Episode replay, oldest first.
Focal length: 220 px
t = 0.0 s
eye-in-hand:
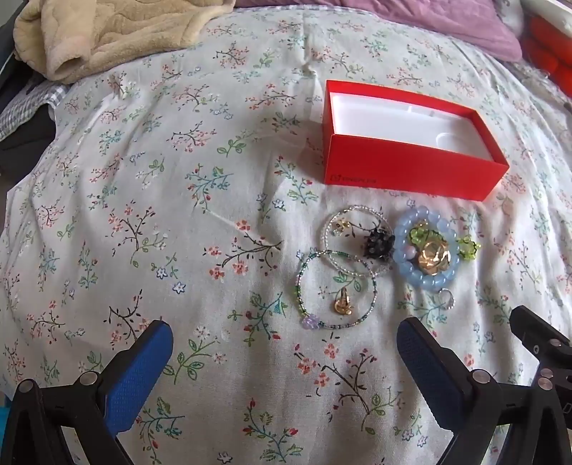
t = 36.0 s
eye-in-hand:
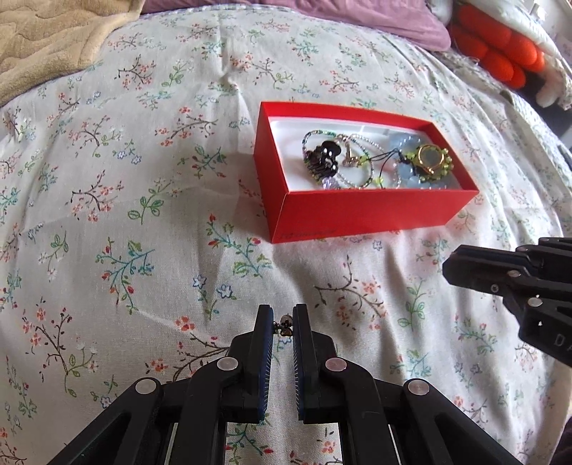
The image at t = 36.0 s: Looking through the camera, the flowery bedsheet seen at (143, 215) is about 17 cm away.
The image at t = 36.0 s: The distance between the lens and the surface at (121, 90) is 24 cm.
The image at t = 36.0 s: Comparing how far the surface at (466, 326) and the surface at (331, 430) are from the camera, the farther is the surface at (466, 326).
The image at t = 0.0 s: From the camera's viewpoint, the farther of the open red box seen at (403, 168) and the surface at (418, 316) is the open red box seen at (403, 168).
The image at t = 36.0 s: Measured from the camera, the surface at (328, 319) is 17 cm away.
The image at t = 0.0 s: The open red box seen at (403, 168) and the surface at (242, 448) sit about 25 cm from each other.
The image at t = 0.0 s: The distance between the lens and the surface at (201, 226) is 21 cm.
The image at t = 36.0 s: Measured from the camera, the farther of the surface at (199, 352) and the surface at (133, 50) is the surface at (133, 50).
